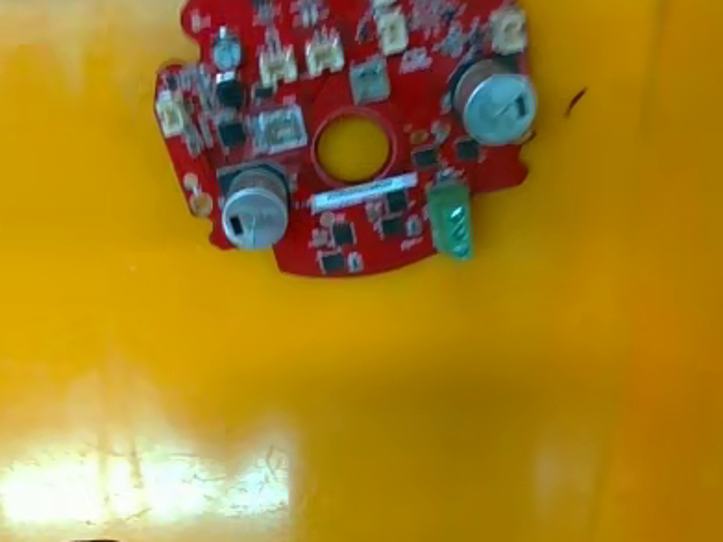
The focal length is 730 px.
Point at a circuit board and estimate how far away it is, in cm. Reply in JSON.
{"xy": [281, 41], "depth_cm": 17.0}
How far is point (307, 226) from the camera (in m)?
0.196
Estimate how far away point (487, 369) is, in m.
0.216
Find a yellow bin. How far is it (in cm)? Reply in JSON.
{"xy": [568, 465], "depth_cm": 22.9}
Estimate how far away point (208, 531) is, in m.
0.243
